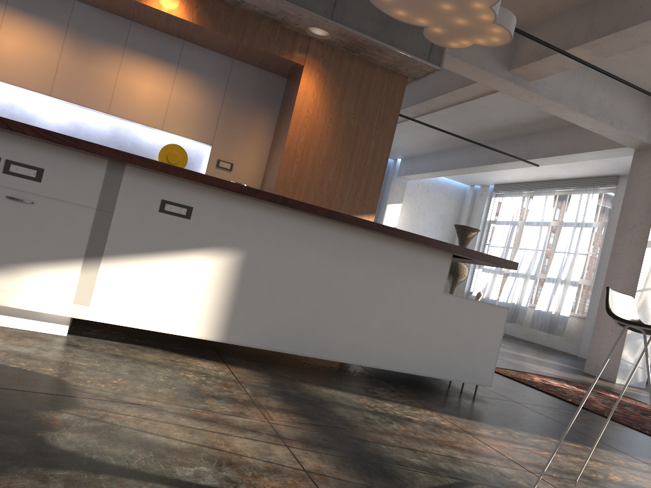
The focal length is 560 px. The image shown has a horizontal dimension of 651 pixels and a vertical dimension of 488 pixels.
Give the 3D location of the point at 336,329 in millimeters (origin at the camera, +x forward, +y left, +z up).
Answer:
(3344, 76, -435)

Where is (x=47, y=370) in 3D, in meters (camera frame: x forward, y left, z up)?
(2.21, 1.18, -0.45)

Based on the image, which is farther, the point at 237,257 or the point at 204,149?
the point at 204,149

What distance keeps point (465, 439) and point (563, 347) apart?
10794mm

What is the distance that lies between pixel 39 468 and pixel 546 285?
1293 cm

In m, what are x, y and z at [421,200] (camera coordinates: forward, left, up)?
(16.52, -2.12, 1.64)

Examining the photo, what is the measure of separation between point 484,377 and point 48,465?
2904 mm

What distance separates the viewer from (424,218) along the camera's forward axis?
1658 cm

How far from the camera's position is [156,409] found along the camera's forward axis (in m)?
2.05

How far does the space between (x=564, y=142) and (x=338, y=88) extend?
5.87m

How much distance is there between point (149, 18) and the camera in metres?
5.05

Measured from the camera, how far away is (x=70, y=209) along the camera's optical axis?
2.75 metres

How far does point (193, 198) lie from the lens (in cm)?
297

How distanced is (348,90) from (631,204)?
4.96 meters

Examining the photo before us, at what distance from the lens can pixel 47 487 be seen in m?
1.32

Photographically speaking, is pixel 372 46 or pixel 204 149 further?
pixel 204 149

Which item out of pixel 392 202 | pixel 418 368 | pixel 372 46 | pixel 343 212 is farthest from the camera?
pixel 392 202

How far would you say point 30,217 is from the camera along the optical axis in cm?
269

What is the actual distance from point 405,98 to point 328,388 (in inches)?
283

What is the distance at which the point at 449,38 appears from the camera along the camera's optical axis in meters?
4.52

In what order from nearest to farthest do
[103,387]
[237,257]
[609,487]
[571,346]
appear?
[103,387] → [609,487] → [237,257] → [571,346]

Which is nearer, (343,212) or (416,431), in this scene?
(416,431)

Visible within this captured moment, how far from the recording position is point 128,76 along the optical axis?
17.2 ft
